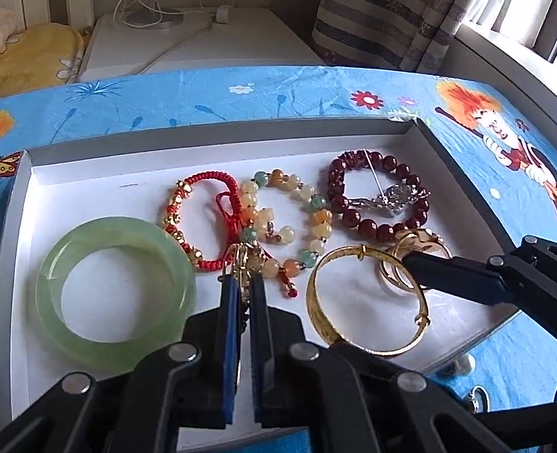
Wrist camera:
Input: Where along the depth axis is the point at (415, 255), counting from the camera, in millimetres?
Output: The point at (415, 255) sits about 161 mm away.
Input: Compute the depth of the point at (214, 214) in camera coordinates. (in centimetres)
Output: Approximately 19.6 cm.
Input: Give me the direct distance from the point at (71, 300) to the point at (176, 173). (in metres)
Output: About 0.103 m.
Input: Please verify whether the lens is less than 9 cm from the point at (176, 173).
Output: no
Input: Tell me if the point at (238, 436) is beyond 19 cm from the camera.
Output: no
